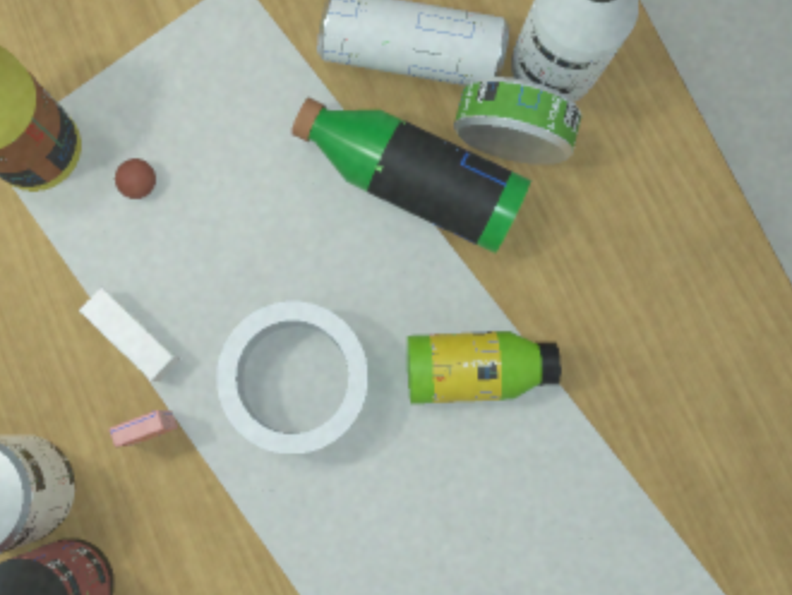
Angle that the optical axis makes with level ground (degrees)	83 deg
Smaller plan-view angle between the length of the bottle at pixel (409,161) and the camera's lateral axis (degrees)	26 deg
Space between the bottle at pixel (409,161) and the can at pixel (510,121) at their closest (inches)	0.3 inches
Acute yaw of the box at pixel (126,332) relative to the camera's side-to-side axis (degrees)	42 deg
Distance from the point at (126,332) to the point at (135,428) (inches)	2.8 inches
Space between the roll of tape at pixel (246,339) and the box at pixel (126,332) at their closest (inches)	1.3 inches
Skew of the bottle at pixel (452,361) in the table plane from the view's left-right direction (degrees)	3 deg
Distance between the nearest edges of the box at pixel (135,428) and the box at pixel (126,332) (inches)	0.9 inches
